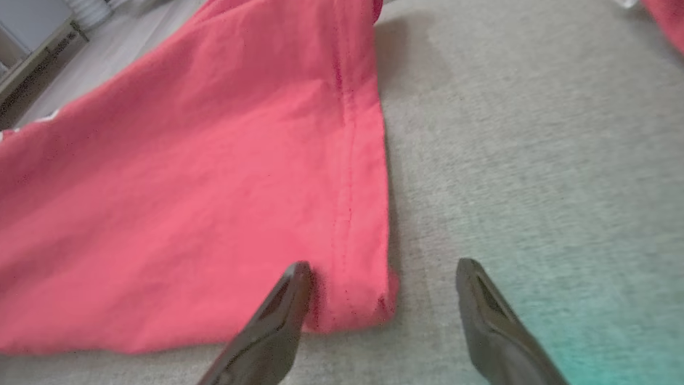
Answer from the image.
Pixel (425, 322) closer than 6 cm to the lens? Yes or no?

No.

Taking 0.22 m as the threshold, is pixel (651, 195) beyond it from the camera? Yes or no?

No.

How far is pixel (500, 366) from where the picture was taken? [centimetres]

Approx. 6.8 cm.

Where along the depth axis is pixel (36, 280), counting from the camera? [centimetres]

Approx. 15.0 cm.

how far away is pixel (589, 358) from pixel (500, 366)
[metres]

Approx. 0.029 m.

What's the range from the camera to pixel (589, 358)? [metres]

Approx. 0.077 m.

